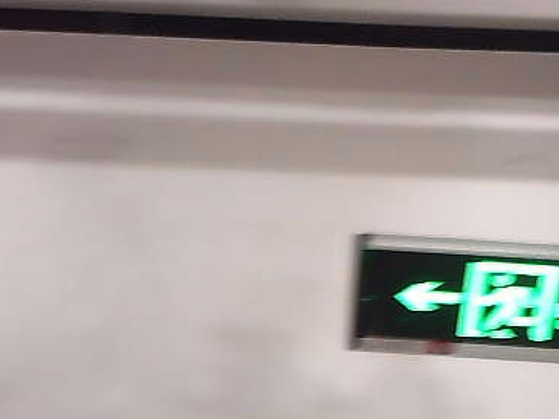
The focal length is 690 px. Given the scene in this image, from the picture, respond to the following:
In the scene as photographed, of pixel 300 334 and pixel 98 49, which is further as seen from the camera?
pixel 300 334

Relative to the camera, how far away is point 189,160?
0.783 metres

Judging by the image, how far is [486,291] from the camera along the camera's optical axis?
31.79 inches

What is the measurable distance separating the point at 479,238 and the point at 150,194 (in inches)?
14.84

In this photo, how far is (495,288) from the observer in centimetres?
80.3

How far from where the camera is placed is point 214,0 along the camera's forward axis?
35.2 centimetres

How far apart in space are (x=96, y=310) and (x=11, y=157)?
20.5 cm

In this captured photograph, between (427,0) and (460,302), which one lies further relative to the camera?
(460,302)

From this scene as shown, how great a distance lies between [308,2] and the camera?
13.52 inches

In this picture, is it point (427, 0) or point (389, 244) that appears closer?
point (427, 0)

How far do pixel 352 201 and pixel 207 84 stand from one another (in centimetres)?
19.9

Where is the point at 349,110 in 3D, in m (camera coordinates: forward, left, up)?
(0.734, -0.074, 0.104)

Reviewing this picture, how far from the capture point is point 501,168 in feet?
2.415

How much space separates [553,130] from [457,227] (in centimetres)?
15.0

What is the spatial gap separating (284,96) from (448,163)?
190 mm

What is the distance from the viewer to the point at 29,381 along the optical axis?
94.0 centimetres

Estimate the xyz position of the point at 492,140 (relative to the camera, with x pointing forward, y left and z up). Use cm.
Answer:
(72.6, -22.7, 7.4)

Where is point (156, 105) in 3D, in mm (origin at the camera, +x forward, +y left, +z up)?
(760, 128, 108)

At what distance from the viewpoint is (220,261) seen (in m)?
0.832

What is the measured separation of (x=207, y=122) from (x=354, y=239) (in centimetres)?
20.9

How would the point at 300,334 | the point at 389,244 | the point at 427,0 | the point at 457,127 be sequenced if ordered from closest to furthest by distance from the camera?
the point at 427,0 < the point at 457,127 < the point at 389,244 < the point at 300,334

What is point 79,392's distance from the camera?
93.9 cm

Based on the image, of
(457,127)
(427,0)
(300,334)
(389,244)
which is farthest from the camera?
(300,334)
